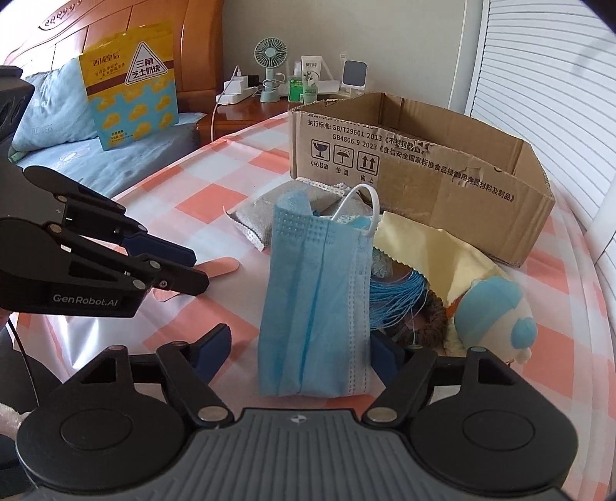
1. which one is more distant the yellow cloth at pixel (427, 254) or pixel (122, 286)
yellow cloth at pixel (427, 254)
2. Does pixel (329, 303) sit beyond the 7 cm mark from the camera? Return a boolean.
true
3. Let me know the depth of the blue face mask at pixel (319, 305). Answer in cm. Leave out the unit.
12.1
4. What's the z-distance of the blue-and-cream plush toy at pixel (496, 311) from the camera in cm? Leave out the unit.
11.8
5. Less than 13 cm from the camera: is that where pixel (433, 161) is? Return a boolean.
false
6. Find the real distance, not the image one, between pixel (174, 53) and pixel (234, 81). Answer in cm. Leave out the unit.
24.7
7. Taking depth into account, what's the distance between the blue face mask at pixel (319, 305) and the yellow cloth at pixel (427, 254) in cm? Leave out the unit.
10.4
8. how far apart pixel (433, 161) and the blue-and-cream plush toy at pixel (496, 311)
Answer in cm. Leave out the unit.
13.0
